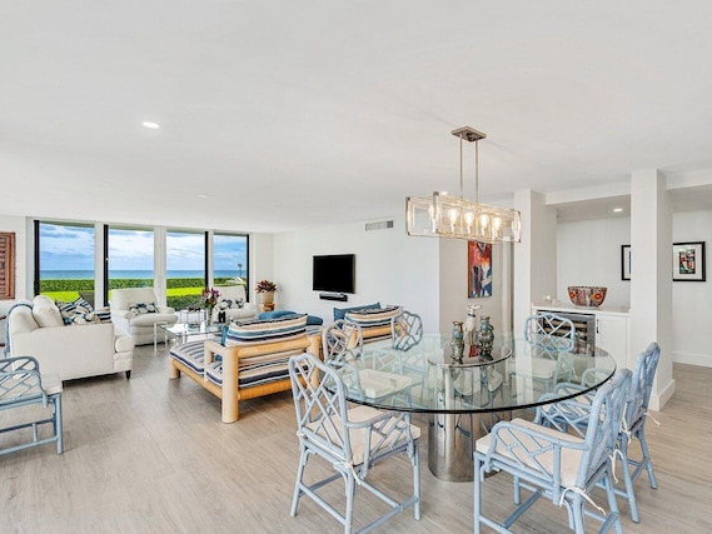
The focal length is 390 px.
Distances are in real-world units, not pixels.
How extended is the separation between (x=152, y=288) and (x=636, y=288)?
832cm

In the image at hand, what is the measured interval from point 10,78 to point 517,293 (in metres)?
4.81

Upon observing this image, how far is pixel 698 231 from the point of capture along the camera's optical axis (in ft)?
17.7

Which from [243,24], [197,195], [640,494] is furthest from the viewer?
[197,195]

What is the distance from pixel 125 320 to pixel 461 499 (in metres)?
6.67

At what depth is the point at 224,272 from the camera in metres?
9.95

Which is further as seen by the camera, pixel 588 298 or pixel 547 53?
pixel 588 298

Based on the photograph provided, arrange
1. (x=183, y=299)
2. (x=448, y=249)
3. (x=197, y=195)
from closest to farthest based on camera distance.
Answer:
(x=197, y=195), (x=448, y=249), (x=183, y=299)

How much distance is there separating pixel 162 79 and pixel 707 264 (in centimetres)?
687

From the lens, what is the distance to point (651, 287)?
3.73 m

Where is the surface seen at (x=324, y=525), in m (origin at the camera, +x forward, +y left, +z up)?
(2.15, 0.17, -1.43)

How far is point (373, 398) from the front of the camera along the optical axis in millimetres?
2178

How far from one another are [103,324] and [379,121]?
4.23 metres

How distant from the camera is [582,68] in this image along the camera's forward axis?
1.82 meters

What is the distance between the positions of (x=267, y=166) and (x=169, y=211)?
365 centimetres

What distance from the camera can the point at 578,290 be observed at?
14.4 ft

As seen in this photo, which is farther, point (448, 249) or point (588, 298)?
point (448, 249)

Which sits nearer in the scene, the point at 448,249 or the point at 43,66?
the point at 43,66

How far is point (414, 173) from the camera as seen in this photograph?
3872 millimetres

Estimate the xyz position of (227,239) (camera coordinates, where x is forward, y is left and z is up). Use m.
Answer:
(10.05, 3.31, 0.71)

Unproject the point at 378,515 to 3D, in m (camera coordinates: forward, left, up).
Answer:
(2.23, -0.13, -1.43)

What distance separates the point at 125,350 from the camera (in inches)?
193

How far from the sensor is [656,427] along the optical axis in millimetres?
3359
